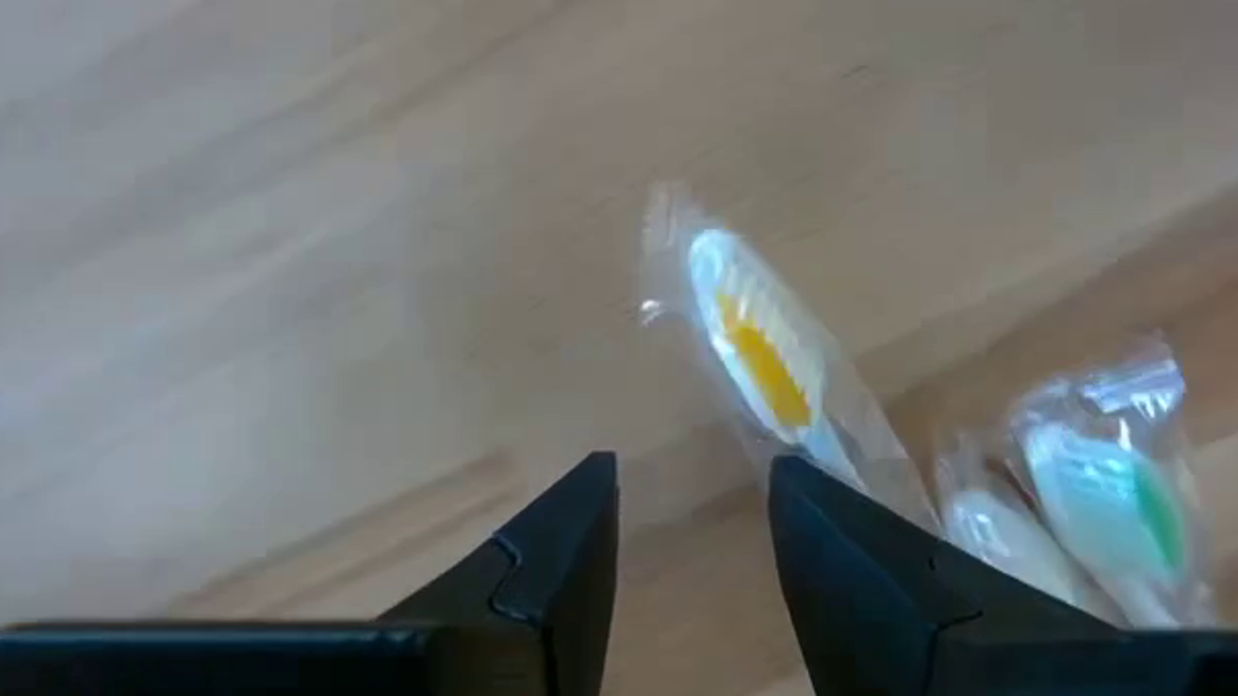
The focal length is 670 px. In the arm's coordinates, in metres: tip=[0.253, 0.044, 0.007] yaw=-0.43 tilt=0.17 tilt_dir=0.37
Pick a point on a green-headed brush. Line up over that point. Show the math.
Green-headed brush: pixel (1108, 482)
Spot straight below the gripper: (687, 481)
Offset right in the picture ≈ 0.072 m
Offset up in the picture ≈ -0.001 m
Picture right, in the arm's axes = (cos(yaw), sin(yaw)) = (cos(-0.43), sin(-0.43)) = (0.909, -0.417)
Picture up, in the arm's axes = (-sin(yaw), cos(yaw)) = (0.417, 0.909)
Move = offset right * picture right + offset up * picture up = 0.072 * (0.909, -0.417) + (-0.001) * (0.417, 0.909) = (0.065, -0.031) m
New position = tip + move = (0.253, 0.044) + (0.065, -0.031) = (0.318, 0.013) m
Distance to move = sqrt(0.065^2 + (-0.031)^2) = 0.072 m
Lined up already (within 0.02 m)? 0.072 >= 0.02, so no
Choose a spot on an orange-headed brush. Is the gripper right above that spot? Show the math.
Orange-headed brush: pixel (760, 359)
Spot straight below the gripper: (687, 481)
Offset right in the picture ≈ 0.011 m
Offset up in the picture ≈ 0.022 m
Picture right, in the arm's axes = (cos(yaw), sin(yaw)) = (cos(-0.43), sin(-0.43)) = (0.909, -0.417)
Picture up, in the arm's axes = (-sin(yaw), cos(yaw)) = (0.417, 0.909)
Move = offset right * picture right + offset up * picture up = 0.011 * (0.909, -0.417) + 0.022 * (0.417, 0.909) = (0.019, 0.015) m
New position = tip + move = (0.253, 0.044) + (0.019, 0.015) = (0.272, 0.059) m
Distance to move = sqrt(0.019^2 + 0.015^2) = 0.024 m
Lined up (within 0.02 m)? 0.024 >= 0.02, so no
